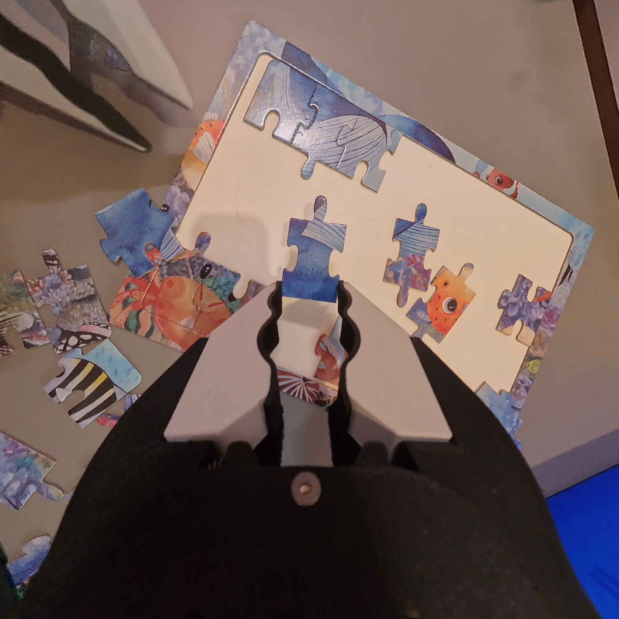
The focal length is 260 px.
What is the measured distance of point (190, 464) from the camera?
0.185ft

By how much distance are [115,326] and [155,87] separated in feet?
0.442

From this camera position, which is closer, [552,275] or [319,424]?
[319,424]

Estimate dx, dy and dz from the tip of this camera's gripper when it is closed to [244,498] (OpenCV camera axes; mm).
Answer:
(-12, 50, -105)

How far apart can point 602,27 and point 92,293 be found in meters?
0.433

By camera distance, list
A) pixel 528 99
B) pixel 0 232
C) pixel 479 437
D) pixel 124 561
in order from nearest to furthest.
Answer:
1. pixel 124 561
2. pixel 479 437
3. pixel 0 232
4. pixel 528 99

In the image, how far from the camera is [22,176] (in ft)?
0.506

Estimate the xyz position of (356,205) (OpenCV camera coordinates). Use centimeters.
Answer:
(3.3, -7.5, 18.6)

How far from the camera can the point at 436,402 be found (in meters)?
0.070

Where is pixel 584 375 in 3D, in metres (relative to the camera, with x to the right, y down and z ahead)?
(0.228, 0.055, 0.216)

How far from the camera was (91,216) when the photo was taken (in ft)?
0.528

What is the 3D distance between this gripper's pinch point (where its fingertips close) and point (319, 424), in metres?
0.102

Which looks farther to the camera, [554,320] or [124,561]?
[554,320]

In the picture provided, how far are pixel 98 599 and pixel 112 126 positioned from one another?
0.191 m

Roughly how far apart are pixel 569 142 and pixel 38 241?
38.7 centimetres

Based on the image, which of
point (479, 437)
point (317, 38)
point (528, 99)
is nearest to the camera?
point (479, 437)

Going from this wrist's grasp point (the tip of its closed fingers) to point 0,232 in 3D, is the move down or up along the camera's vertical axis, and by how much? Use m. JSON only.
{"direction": "up", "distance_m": 0.030}

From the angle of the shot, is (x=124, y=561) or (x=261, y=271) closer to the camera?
(x=124, y=561)

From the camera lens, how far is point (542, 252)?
0.207 m

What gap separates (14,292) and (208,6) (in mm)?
216

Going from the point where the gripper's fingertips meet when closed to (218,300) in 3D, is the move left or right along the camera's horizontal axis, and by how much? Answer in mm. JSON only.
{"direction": "left", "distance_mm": 61}

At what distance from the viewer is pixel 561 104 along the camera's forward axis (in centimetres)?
20.6

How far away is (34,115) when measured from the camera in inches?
6.08

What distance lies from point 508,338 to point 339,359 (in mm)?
137

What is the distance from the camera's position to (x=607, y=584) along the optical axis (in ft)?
0.488

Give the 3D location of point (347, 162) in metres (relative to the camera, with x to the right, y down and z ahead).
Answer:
(0.027, -0.103, 0.182)

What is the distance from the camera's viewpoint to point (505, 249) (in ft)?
0.664
